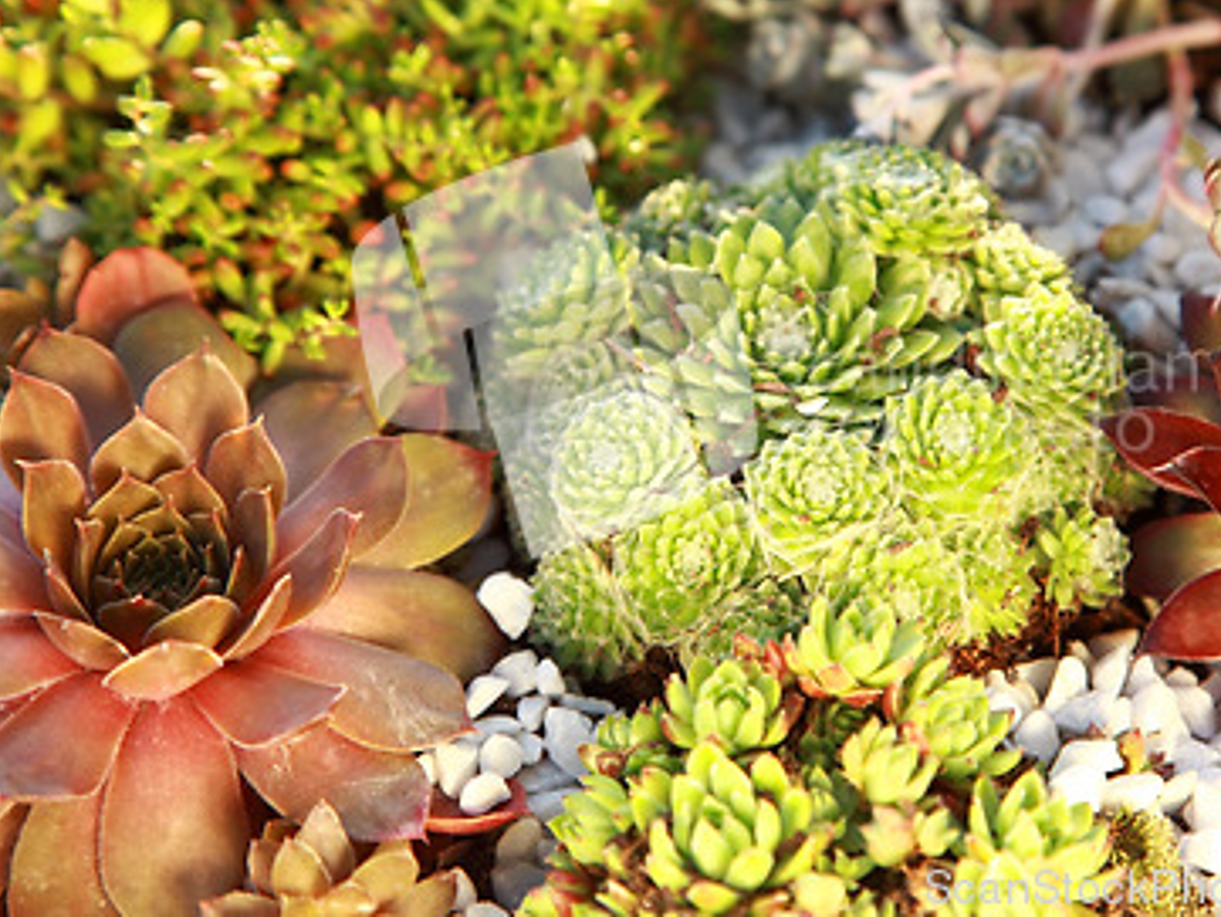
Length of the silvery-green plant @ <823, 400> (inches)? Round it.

A ruler laid along the silvery-green plant @ <823, 400> would read about 3 inches.

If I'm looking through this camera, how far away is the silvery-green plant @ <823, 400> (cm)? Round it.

Measured from the camera, the silvery-green plant @ <823, 400> is 29 centimetres away.

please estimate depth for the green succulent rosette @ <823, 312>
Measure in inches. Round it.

In camera coordinates, the green succulent rosette @ <823, 312> has a depth of 12 inches.

